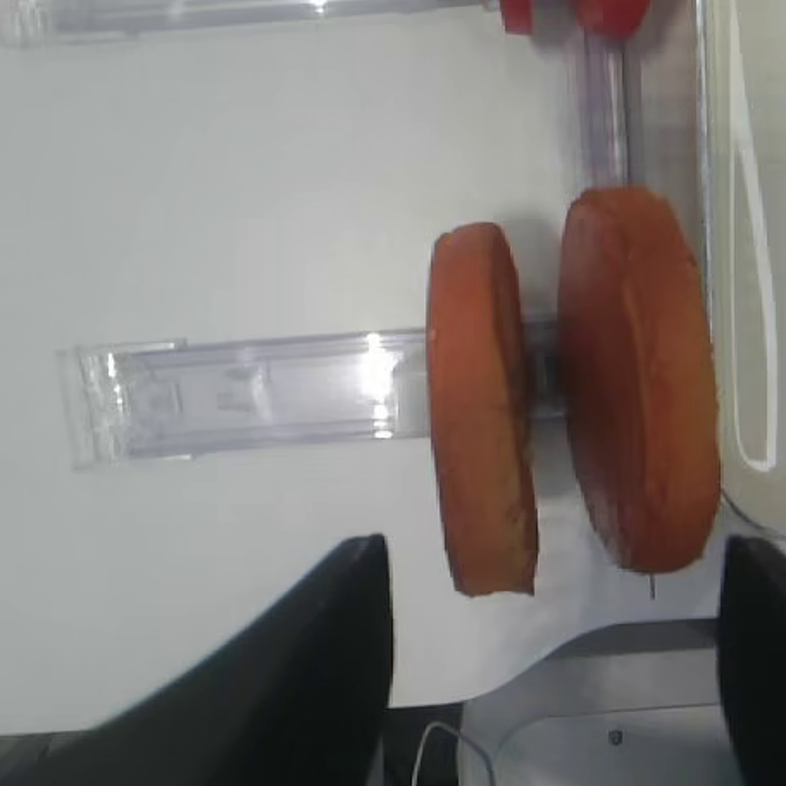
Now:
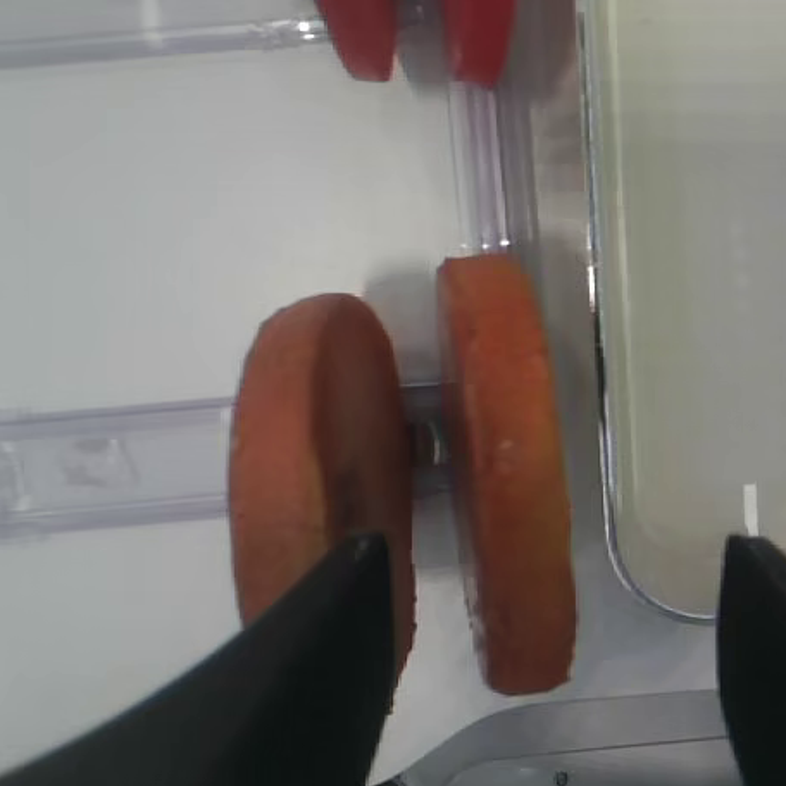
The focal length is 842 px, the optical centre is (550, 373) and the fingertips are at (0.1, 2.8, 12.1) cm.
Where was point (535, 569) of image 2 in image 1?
[687, 445]
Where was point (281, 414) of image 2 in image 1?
[469, 311]
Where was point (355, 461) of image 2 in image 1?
[514, 364]
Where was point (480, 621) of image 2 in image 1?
[611, 514]
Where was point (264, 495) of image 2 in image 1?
[458, 378]
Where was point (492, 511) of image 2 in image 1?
[653, 393]
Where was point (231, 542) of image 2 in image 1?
[431, 419]
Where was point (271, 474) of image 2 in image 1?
[463, 361]
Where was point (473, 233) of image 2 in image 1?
[588, 178]
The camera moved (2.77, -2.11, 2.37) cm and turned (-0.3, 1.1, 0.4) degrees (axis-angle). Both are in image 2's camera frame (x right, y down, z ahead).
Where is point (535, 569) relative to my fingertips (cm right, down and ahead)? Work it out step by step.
Same point in image 1: (687, 445)
Lens distortion: small
Corrected for the turn = (687, 445) rotated by (0.3, -1.1, -0.4) degrees = (671, 439)
Parallax in x = 671 − 535 = 136 px
Pixels from centre = 671 − 550 = 121 px
Depth = (focal length × move right − pixels from centre × move ahead) / parallax = (842 × 2.77 − 121 × 2.37) / 136 = (2332.34 − 286.77) / 136 = 2045.57 / 136 = 15.0 cm
Right of the camera = (x − centre x) × depth / focal length = (535 − 550) × 15.0 / 842 = -0.3 cm
Down from the camera = (y − centre y) × depth / focal length = (569 − 373) × 15.0 / 842 = 3.5 cm
Offset = (right, down, depth) − fingertips = (-0.3, 3.5, 15.0) − (0.1, 2.8, 12.1) = (-0.4, 0.7, 2.9) cm
Is that point where the fingertips would close? no
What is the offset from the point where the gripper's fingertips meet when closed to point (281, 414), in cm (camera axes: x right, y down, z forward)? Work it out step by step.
Same point in image 1: (469, 311)
Lens distortion: small
Corrected for the turn = (469, 311) rotated by (0.3, -1.1, -0.4) degrees = (452, 307)
Parallax in x = 452 − 281 = 171 px
Pixels from centre = 452 − 550 = -98 px
Depth = (focal length × move right − pixels from centre × move ahead) / parallax = (842 × 2.77 − (-98) × 2.37) / 171 = (2332.34 − (-232.26)) / 171 = 2564.6 / 171 = 15.0 cm
Right of the camera = (x − centre x) × depth / focal length = (281 − 550) × 15.0 / 842 = -4.8 cm
Down from the camera = (y − centre y) × depth / focal length = (414 − 373) × 15.0 / 842 = 0.7 cm
Offset = (right, down, depth) − fingertips = (-4.8, 0.7, 15.0) − (0.1, 2.8, 12.1) = (-4.9, -2.1, 2.9) cm
Is that point where the fingertips would close? no
